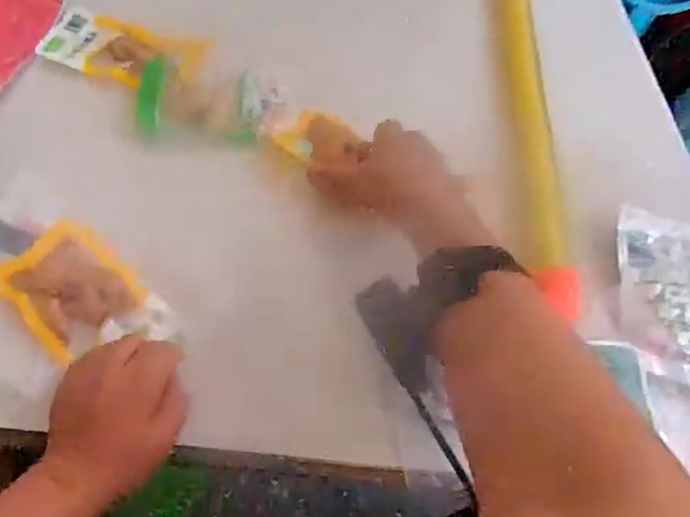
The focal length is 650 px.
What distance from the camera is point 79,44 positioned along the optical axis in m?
0.552

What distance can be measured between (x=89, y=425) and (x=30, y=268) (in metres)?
0.131

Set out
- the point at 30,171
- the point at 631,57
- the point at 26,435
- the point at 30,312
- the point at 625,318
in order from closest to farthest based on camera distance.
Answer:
1. the point at 26,435
2. the point at 30,312
3. the point at 30,171
4. the point at 625,318
5. the point at 631,57

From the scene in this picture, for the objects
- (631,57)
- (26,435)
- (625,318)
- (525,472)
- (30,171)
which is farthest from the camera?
(631,57)

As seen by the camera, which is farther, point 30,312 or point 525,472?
point 30,312

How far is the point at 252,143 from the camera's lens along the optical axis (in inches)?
21.09

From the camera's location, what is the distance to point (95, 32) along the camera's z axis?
565 mm

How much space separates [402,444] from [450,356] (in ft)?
0.307

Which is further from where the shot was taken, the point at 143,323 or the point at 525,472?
the point at 143,323

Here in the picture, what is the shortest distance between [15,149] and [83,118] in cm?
6.4

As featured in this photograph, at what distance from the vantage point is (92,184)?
18.84 inches

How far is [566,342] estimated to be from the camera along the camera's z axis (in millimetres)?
350

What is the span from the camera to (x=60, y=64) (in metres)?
0.532

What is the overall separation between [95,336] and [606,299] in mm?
380

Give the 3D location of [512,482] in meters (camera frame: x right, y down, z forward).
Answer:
(0.072, 0.102, 0.322)

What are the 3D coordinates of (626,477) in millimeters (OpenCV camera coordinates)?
(113, 91, 306)

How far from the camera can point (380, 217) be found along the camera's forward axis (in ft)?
1.656

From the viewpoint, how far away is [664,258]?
55.1cm

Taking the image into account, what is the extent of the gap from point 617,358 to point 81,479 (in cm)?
36.1

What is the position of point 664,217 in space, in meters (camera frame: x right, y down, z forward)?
(0.240, -0.033, 0.573)

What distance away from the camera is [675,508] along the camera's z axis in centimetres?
29.2

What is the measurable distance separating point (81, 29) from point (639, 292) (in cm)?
51.4

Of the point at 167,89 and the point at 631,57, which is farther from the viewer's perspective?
the point at 631,57
